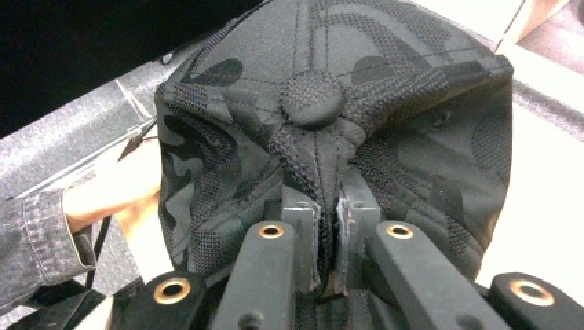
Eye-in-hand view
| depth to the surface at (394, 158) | 10.7 cm |
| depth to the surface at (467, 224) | 12.0 cm |
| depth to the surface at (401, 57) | 9.2 cm |
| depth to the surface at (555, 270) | 34.9 cm |
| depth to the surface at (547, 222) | 37.9 cm |
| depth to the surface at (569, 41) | 138.6 cm |
